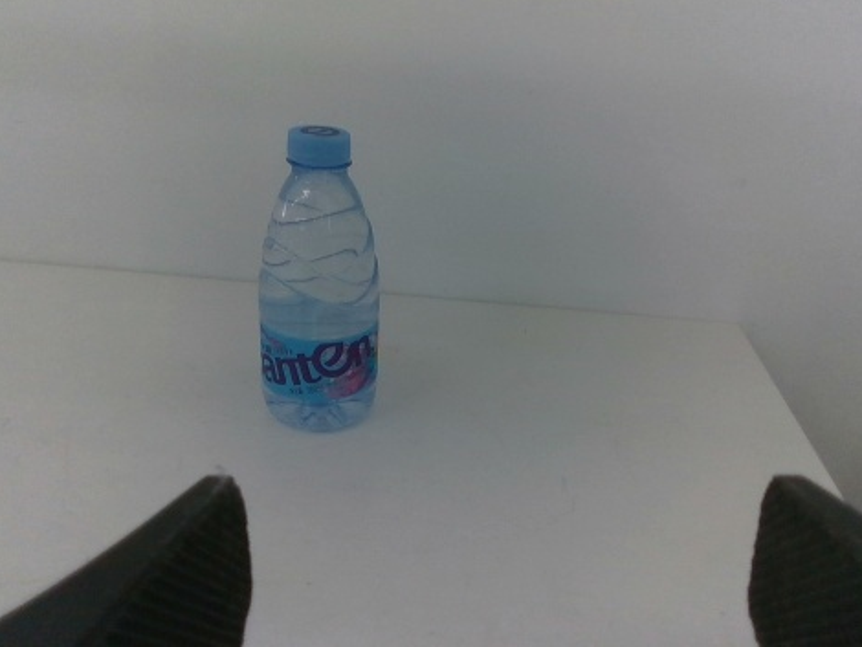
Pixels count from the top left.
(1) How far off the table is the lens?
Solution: 260 millimetres
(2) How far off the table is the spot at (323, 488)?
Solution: 0 millimetres
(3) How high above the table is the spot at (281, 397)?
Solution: 23 millimetres
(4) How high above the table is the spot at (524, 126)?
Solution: 141 millimetres
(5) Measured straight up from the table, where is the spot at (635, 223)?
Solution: 78 millimetres
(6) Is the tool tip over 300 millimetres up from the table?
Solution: no
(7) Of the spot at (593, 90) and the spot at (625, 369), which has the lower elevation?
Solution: the spot at (625, 369)
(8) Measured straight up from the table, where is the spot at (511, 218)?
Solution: 72 millimetres
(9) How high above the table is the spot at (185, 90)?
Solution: 144 millimetres
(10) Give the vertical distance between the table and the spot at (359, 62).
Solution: 175 millimetres
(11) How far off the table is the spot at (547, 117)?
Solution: 149 millimetres
